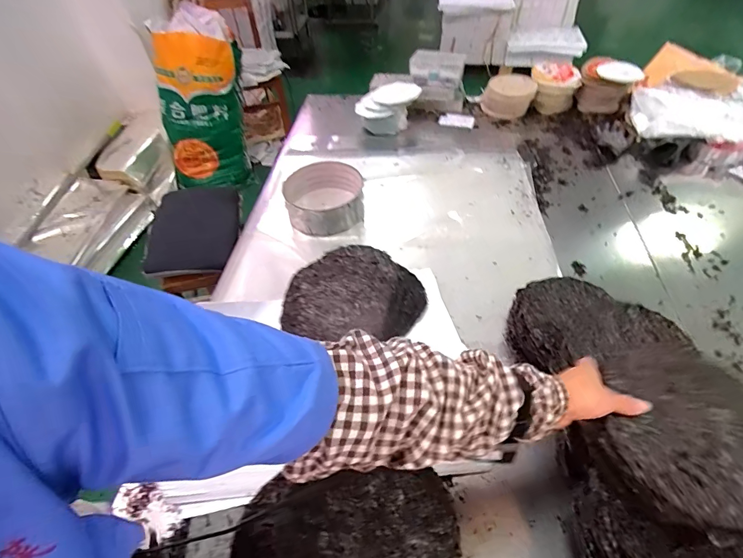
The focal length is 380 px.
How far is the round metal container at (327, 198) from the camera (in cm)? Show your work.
Opposite edges: (282, 194), (363, 194)
Actual size ≈ 21.2 cm
Size in the image = 363 − 282 = 81 px
Depth = focal length × actual size / size in the image = 380 × 21.2 / 81 = 99.5 cm
